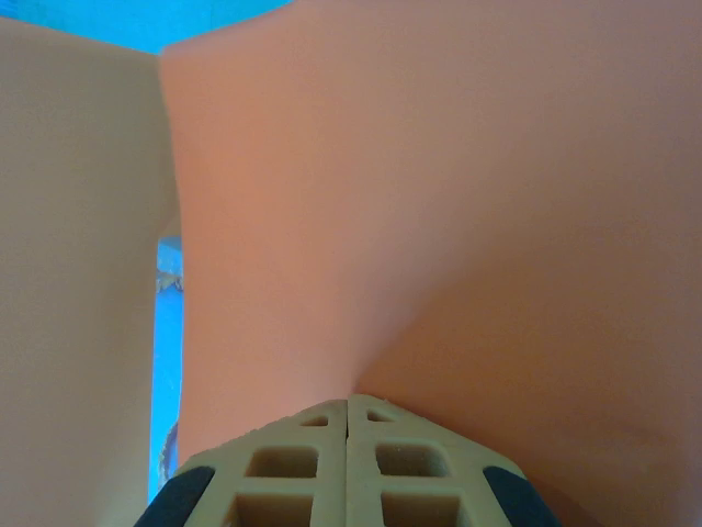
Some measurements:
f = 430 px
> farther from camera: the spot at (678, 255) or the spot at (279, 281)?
The spot at (279, 281).
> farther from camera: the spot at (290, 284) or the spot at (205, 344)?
The spot at (205, 344).
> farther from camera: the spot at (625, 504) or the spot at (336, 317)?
The spot at (336, 317).
